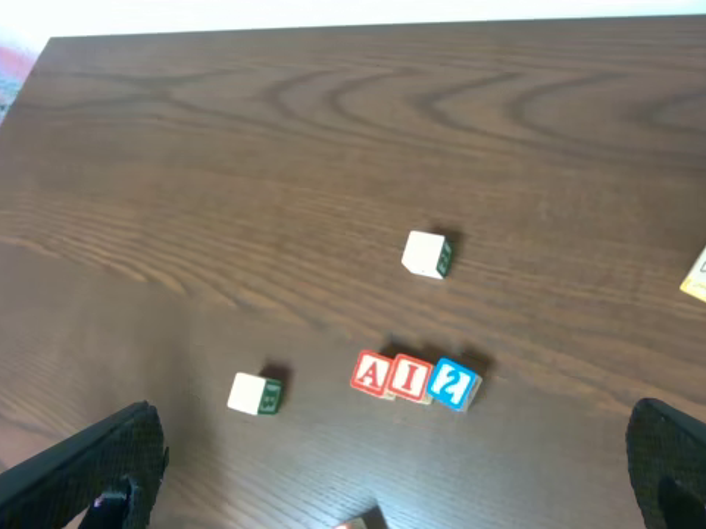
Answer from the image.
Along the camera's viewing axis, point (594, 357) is 340 mm out.
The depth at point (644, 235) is 351 mm.
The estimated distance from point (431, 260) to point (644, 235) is 166 mm.
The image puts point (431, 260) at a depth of 386 mm.
